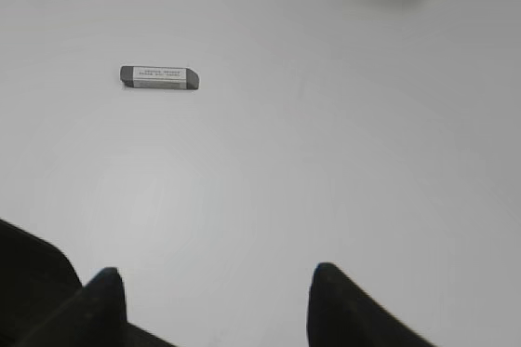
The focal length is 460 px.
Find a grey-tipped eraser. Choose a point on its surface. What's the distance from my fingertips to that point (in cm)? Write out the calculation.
Where the fingertips would meet: pixel (221, 301), depth ≈ 12.1 cm
Grey-tipped eraser: pixel (135, 76), depth ≈ 37.5 cm
Ahead = object depth − fingertip depth = 37.5 − 12.1 = 25.4 cm
Right of the fingertips ≈ -7.3 cm
Down from the fingertips ≈ -13.1 cm
Total distance = √(ahead² + right² + down²) = √(25.4² + (-7.3)² + (-13.1)²) = 29.5 cm
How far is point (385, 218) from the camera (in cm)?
35.2
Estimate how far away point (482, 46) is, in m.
0.428
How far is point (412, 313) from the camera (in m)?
0.324
